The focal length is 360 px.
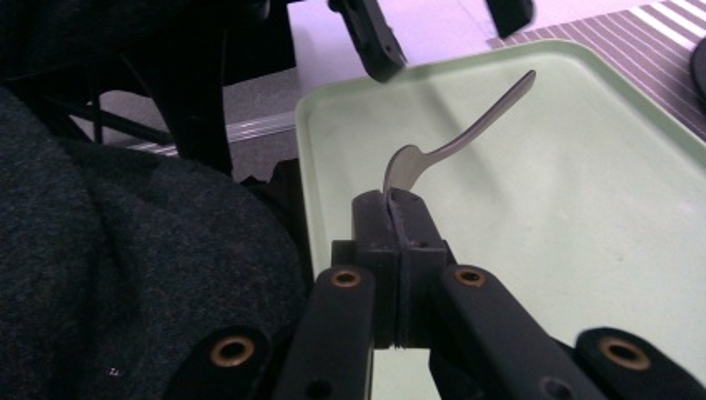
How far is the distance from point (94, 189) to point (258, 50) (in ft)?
3.815

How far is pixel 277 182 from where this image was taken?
388mm

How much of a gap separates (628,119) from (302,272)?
0.267 meters

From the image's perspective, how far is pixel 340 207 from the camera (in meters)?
0.257

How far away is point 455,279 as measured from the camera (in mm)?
74

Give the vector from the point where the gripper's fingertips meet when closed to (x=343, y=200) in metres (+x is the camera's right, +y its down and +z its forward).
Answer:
(-0.014, -0.008, 0.148)

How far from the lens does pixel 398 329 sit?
0.273 feet

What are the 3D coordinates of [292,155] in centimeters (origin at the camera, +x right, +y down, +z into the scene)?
(-21.7, -16.6, 133.0)

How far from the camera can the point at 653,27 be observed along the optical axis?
33.8cm

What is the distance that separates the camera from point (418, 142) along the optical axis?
0.934ft

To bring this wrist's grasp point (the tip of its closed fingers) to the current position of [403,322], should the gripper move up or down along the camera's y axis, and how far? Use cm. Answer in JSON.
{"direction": "down", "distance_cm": 2.0}

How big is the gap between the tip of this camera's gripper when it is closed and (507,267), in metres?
0.134

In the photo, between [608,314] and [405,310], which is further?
[608,314]

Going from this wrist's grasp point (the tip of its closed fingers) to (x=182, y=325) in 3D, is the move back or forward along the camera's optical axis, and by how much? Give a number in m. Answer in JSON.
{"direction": "forward", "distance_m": 0.073}

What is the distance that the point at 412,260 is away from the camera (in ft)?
0.270

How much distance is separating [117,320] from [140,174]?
0.138m

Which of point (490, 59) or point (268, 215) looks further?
point (490, 59)

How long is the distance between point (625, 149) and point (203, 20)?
1.242 feet

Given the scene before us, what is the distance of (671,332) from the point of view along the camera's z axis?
18.0 cm

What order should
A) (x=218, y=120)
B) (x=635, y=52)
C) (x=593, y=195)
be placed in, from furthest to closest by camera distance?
(x=218, y=120), (x=635, y=52), (x=593, y=195)

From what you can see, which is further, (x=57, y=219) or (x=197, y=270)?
(x=197, y=270)

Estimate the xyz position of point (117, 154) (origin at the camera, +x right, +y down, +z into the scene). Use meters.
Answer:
(-0.183, -0.037, 0.281)

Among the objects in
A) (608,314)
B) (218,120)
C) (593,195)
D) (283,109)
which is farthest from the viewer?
(283,109)

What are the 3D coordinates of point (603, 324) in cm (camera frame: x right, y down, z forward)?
(13.2, 6.4, 18.7)

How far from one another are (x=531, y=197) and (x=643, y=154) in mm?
88

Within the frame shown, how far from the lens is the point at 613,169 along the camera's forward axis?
245mm

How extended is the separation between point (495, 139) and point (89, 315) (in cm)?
27.4
